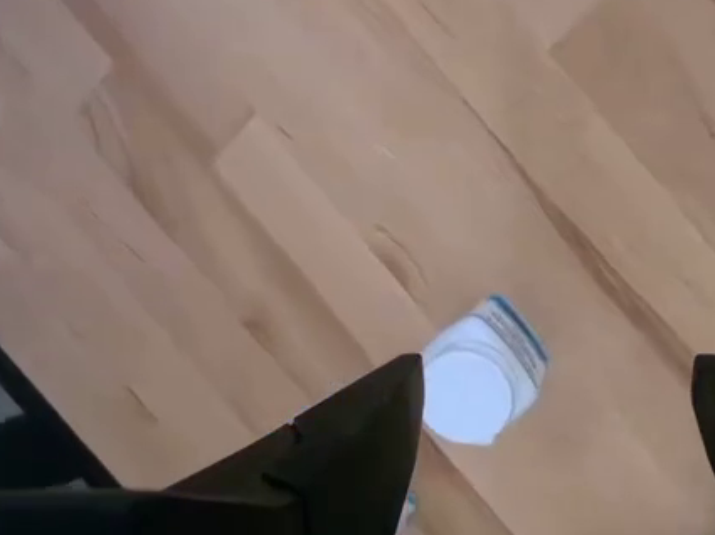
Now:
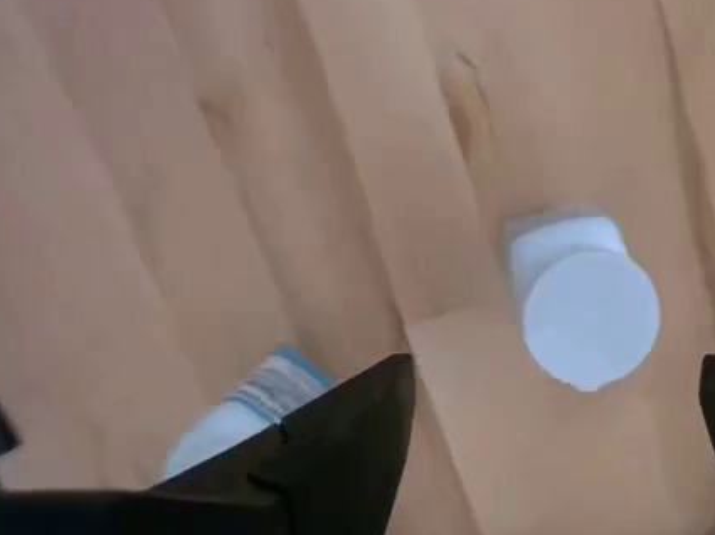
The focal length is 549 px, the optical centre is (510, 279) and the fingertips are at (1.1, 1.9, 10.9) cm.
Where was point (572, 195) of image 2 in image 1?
[489, 287]
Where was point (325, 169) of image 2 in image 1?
[329, 336]
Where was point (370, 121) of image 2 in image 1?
[343, 294]
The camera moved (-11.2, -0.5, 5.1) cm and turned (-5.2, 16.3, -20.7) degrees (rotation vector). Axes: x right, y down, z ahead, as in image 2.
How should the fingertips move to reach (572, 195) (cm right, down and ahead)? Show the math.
In image 1: (489, 287)
Lens distortion: small
Without the rotation = (489, 287) rotated by (5.2, -16.3, 20.7) degrees = (337, 199)
Disparity in x = 337 − 572 = -235 px
Pixels from centre = 337 − 510 = -173 px
Depth = (focal length × move right − pixels from centre × move ahead) ÷ disparity = (549 × (-11.2) − (-173) × 5.1) ÷ (-235) = (-6148.8 − (-882.3)) ÷ (-235) = -5266.5 ÷ (-235) = 22.4 cm
Right of the camera = (x − centre x) × depth ÷ focal length = (572 − 510) × 22.4 ÷ 549 = 2.5 cm
Down from the camera = (y − centre y) × depth ÷ focal length = (195 − 279) × 22.4 ÷ 549 = -3.4 cm
Offset = (right, down, depth) − fingertips = (2.5, -3.4, 22.4) − (1.1, 1.9, 10.9) = (1.4, -5.3, 11.5) cm
Between the fingers? no
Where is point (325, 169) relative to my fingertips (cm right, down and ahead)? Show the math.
In image 1: (329, 336)
Lens distortion: small
Without the rotation = (329, 336) rotated by (5.2, -16.3, 20.7) degrees = (135, 183)
Disparity in x = 135 − 325 = -190 px
Pixels from centre = 135 − 510 = -375 px
Depth = (focal length × move right − pixels from centre × move ahead) ÷ disparity = (549 × (-11.2) − (-375) × 5.1) ÷ (-190) = (-6148.8 − (-1912.5)) ÷ (-190) = -4236.3 ÷ (-190) = 22.3 cm
Right of the camera = (x − centre x) × depth ÷ focal length = (325 − 510) × 22.3 ÷ 549 = -7.5 cm
Down from the camera = (y − centre y) × depth ÷ focal length = (169 − 279) × 22.3 ÷ 549 = -4.5 cm
Offset = (right, down, depth) − fingertips = (-7.5, -4.5, 22.3) − (1.1, 1.9, 10.9) = (-8.6, -6.4, 11.4) cm
Between the fingers? no
